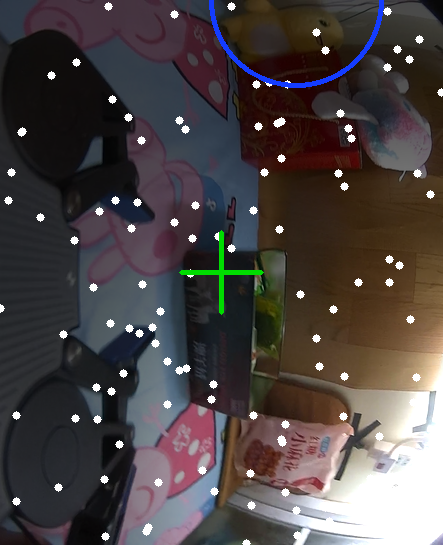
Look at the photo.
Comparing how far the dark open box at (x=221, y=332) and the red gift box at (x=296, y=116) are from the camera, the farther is the red gift box.
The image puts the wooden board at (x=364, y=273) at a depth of 40.1 centimetres.
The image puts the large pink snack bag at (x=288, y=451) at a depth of 40.3 centimetres.
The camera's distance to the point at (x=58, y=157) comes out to 4.9 centimetres.
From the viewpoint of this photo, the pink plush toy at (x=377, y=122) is 24.5 centimetres away.
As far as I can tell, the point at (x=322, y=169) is 42.7 centimetres from the camera.
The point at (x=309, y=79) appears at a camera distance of 29.7 centimetres.
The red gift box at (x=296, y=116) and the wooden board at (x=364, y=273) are 29.7 centimetres apart.
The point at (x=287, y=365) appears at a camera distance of 51.3 centimetres.
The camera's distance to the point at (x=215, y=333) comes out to 27.8 centimetres.
